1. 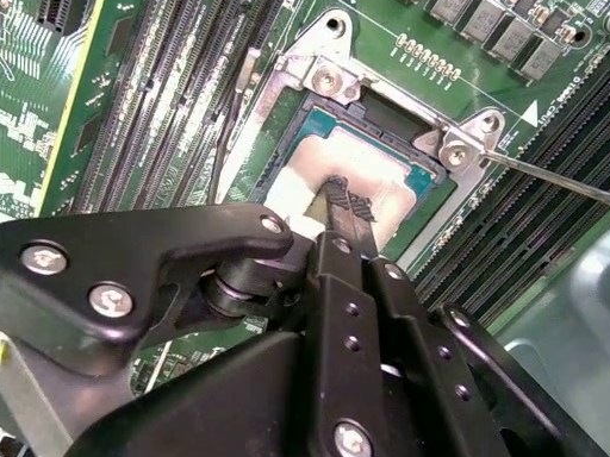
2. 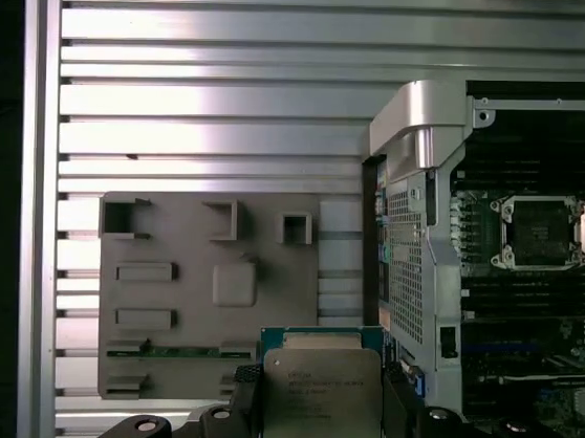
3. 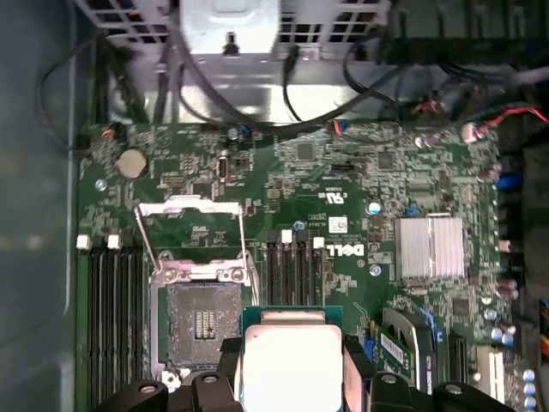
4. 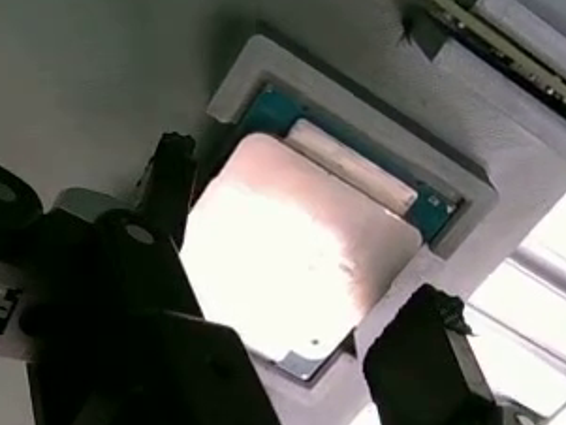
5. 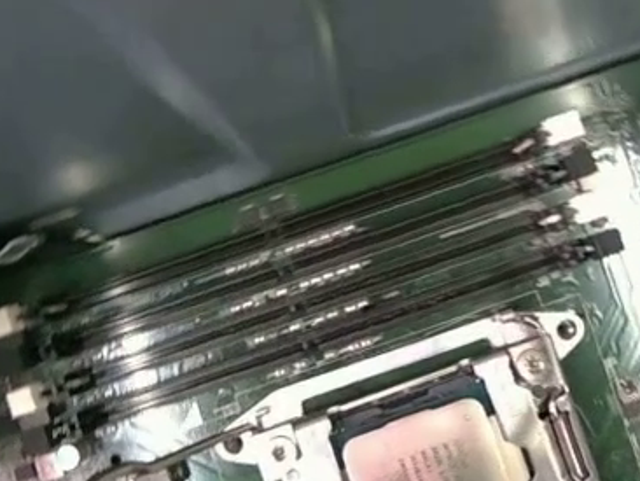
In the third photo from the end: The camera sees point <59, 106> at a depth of 225 millimeters.
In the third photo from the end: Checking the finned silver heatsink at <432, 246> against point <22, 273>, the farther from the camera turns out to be the finned silver heatsink at <432, 246>.
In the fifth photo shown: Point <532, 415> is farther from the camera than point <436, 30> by 56 millimeters.
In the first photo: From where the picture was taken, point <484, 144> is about 148 millimeters away.
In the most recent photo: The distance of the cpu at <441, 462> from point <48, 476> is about 105 millimeters.
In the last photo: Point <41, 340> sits 182 millimeters from the camera.
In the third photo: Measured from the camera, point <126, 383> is 233 millimeters away.
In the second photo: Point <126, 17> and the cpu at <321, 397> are 436 millimeters apart.
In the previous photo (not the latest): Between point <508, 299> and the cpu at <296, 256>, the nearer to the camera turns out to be the cpu at <296, 256>.
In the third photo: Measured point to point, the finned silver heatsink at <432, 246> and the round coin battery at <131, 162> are 217 millimeters apart.
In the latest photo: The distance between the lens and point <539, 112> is 183 millimeters.
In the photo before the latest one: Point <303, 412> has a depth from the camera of 189 millimeters.
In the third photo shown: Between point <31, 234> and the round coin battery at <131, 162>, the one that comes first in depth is point <31, 234>.
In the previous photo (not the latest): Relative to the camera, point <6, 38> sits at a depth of 148 millimeters.
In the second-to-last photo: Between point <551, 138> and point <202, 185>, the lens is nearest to point <551, 138>.
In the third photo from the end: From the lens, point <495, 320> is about 242 millimeters away.
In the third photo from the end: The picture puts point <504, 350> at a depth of 237 millimeters.
